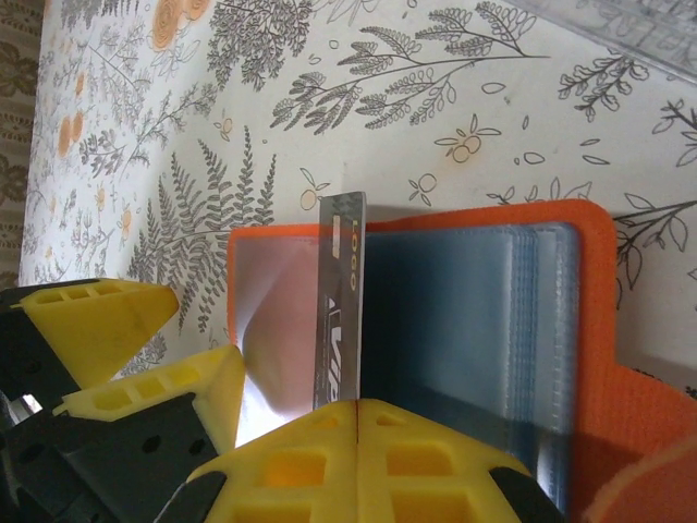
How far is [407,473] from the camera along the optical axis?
0.072m

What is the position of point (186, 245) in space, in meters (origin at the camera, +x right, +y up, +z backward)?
(-0.087, 0.008, -0.224)

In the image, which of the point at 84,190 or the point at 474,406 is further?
the point at 84,190

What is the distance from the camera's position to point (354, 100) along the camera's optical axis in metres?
0.148

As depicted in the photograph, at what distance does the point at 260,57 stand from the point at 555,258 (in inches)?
6.44

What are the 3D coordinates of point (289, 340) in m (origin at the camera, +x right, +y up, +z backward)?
(-0.022, -0.027, -0.147)

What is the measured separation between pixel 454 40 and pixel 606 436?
108 millimetres

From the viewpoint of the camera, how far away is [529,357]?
0.079 meters

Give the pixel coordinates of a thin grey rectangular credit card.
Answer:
[340,294]

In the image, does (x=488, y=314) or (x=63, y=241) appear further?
(x=63, y=241)

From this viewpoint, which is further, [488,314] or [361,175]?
[361,175]

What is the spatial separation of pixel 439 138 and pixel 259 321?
92 millimetres

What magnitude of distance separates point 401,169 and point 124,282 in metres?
0.155

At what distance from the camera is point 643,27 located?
91 mm

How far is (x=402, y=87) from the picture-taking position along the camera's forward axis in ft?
0.440

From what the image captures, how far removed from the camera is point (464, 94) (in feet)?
0.392

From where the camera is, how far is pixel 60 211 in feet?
1.293

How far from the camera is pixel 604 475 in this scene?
74mm
